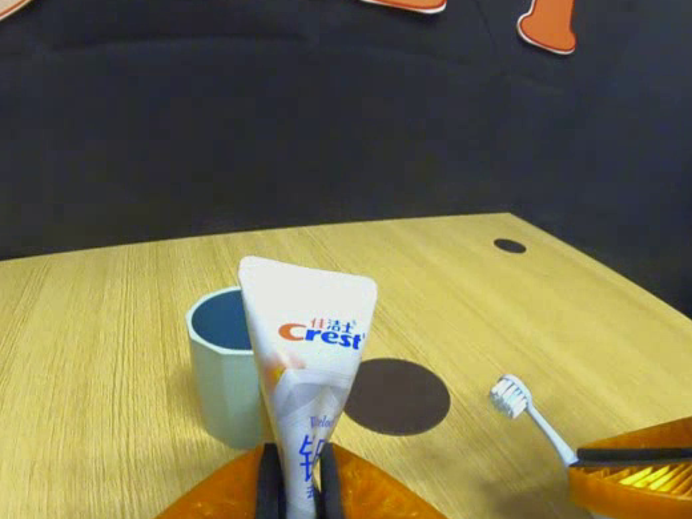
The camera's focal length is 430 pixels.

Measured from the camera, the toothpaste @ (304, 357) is 126mm away.
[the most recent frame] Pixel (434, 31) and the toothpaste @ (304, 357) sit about 623mm from each other.
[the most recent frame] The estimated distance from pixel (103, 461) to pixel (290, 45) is 570mm.
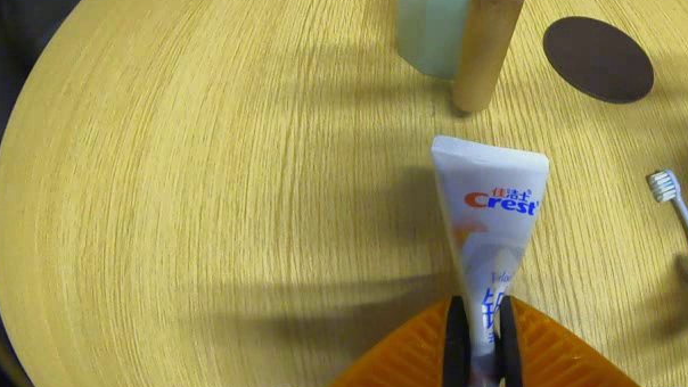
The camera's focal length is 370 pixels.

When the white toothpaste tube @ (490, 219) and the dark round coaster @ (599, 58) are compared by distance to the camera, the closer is the white toothpaste tube.
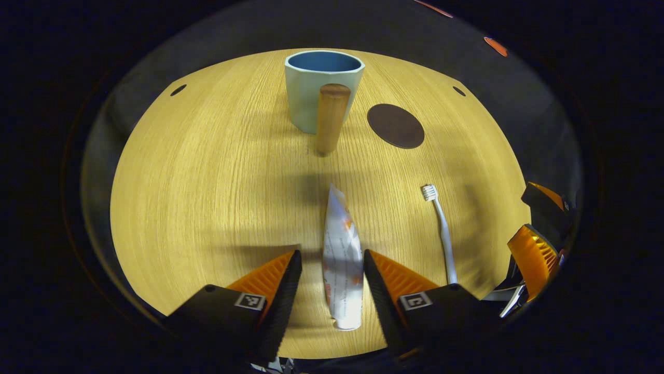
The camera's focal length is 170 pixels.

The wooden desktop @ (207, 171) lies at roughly 169mm from the camera.
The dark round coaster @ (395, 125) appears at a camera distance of 218mm.
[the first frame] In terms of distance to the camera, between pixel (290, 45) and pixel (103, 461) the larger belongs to pixel (290, 45).
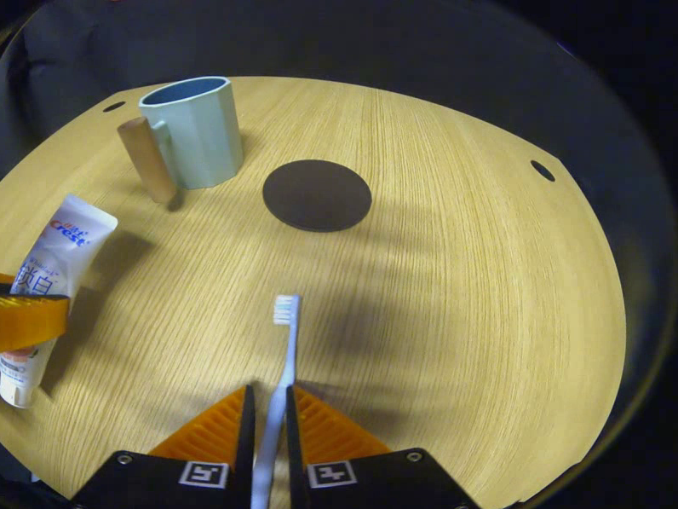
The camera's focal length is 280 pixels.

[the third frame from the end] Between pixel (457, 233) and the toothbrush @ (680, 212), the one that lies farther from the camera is the toothbrush @ (680, 212).
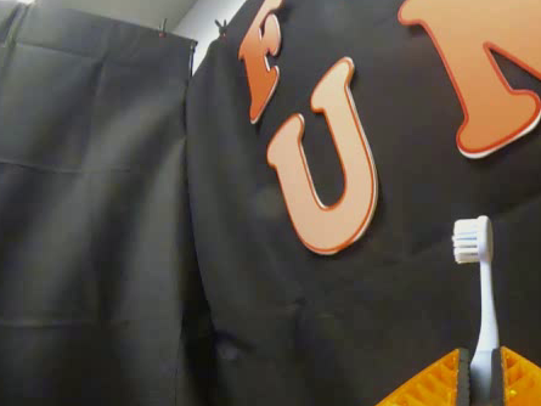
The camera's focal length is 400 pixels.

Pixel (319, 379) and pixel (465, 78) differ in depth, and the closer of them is pixel (465, 78).
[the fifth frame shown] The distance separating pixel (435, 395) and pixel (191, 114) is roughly 1258mm.
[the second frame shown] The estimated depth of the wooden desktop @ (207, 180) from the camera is 224mm.
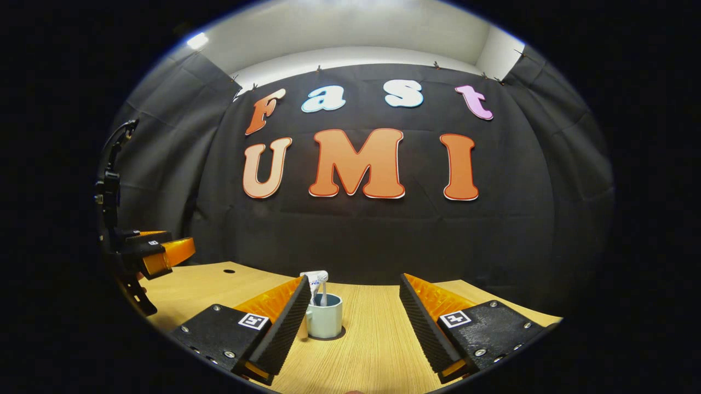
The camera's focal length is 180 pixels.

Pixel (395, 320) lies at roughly 296mm from the camera.
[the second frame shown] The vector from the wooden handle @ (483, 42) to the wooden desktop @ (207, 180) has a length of 183mm.
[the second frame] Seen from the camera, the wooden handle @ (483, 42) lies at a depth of 143mm.
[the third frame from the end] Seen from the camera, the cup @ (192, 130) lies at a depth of 148mm.
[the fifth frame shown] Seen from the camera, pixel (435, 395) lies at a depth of 102mm.
